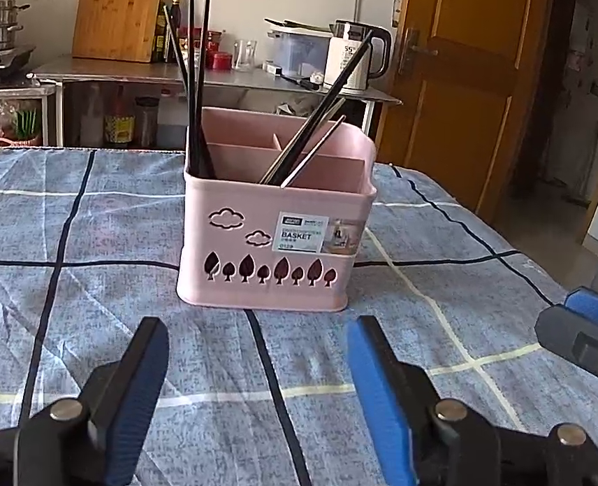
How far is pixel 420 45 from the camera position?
4.666 feet

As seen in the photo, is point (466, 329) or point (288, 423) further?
point (466, 329)

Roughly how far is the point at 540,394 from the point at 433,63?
1.454 metres

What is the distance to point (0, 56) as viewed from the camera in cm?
96.7

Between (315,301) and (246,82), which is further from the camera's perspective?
(246,82)

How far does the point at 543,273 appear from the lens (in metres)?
0.485

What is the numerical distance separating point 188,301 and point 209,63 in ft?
4.385

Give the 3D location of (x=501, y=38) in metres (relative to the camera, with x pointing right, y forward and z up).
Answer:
(0.874, 1.512, 0.831)

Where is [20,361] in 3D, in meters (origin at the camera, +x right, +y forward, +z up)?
(-0.183, 0.236, -0.083)

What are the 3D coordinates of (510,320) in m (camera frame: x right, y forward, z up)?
(0.208, 0.381, -0.077)

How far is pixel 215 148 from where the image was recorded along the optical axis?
0.327 meters

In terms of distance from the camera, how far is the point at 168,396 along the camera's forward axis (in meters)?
0.253

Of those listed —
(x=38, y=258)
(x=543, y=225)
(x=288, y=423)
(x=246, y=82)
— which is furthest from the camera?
(x=543, y=225)

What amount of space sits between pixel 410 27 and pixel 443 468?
5.200 ft

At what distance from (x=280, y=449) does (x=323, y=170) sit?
0.217 metres

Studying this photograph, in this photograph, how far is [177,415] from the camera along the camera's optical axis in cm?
24.1

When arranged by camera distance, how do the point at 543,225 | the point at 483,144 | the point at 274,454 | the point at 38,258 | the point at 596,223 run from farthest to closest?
the point at 543,225 → the point at 596,223 → the point at 483,144 → the point at 38,258 → the point at 274,454

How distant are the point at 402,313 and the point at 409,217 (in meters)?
0.220

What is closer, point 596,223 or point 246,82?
point 246,82

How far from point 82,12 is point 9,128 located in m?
0.544

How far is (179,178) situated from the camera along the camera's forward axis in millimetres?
542

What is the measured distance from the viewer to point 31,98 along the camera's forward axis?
1.035 metres

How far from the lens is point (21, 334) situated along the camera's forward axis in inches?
10.09
